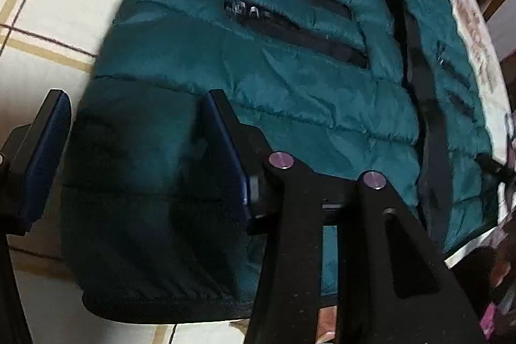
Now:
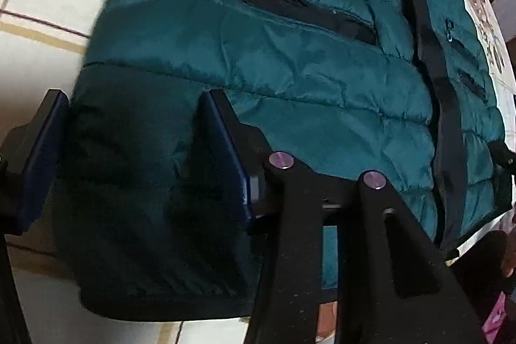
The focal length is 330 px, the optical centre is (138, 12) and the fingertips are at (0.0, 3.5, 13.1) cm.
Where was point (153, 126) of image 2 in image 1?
[156, 136]
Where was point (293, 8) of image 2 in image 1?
[289, 33]
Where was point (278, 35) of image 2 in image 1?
[275, 57]
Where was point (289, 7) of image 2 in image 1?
[285, 31]
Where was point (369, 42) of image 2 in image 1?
[360, 65]
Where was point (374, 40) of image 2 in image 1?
[365, 64]
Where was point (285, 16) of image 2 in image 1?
[281, 40]
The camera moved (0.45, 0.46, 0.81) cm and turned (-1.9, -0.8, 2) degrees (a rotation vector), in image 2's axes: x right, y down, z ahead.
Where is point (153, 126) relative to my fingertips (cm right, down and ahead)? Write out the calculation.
Match in image 1: (156, 136)
Lens distortion: small
Corrected for the turn = (156, 136) rotated by (1.9, 0.8, -2) degrees = (164, 123)
Shift in x = 164 - 153 = 11 px
Pixels from centre = 164 - 138 = 26 px
Depth = (focal length * move right - pixels from centre * move ahead) / shift = (330 * 0.45 - 26 * 0.81) / 11 = (148.5 - 21.06) / 11 = 127.44 / 11 = 11.6 cm
Right of the camera ≈ 0.6 cm
Down from the camera ≈ 4.1 cm
From the fingertips = (right, down, depth) - fingertips = (0.6, 4.1, 11.6) - (0.0, 3.5, 13.1) = (0.6, 0.6, -1.5) cm
If I closed now, would that point be between the fingertips? yes
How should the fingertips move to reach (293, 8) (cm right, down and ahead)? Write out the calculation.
Match in image 1: (289, 33)
Lens distortion: too large to triangulate
Depth ≈ 15.8 cm
Right of the camera ≈ 8.1 cm
Down from the camera ≈ -0.2 cm
From the fingertips = (right, down, depth) - fingertips = (8.1, -0.2, 15.8) - (0.0, 3.5, 13.1) = (8.1, -3.7, 2.7) cm
If I closed now, would that point be between the fingertips? no
